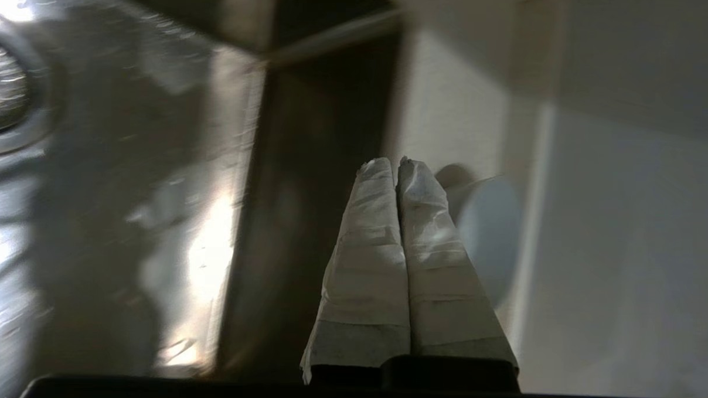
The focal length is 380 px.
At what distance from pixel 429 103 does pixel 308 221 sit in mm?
162

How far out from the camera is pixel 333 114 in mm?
365

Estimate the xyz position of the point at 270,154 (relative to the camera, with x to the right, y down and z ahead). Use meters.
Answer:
(-0.096, -0.051, 0.435)

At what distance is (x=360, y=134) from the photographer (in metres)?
0.34

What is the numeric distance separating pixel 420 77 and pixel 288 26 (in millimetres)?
164

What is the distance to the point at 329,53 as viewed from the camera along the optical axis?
37.8 cm

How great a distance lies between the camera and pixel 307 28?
1.290 ft

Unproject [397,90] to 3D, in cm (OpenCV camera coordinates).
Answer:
(3.7, -9.2, 31.9)

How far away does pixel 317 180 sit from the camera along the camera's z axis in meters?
0.37

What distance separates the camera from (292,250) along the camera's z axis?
0.39m

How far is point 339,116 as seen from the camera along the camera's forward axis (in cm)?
35.9

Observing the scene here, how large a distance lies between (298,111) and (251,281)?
0.649ft

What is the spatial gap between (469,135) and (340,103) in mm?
133

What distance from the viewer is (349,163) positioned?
1.140 feet
